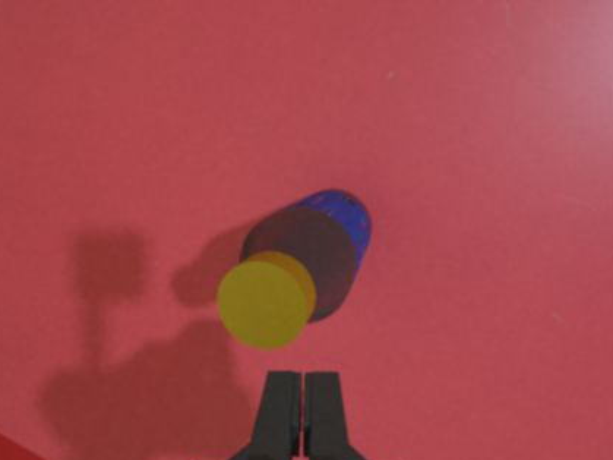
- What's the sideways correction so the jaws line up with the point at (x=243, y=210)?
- About 4.5 cm left.
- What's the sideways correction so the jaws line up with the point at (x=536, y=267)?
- About 13.0 cm right.
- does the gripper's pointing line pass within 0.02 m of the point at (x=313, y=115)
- Nope.
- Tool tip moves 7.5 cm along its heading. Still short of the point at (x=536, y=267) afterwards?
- Yep.
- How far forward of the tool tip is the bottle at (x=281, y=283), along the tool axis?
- 1.3 cm more.
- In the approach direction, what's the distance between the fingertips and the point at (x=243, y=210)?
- About 15.3 cm along the axis.
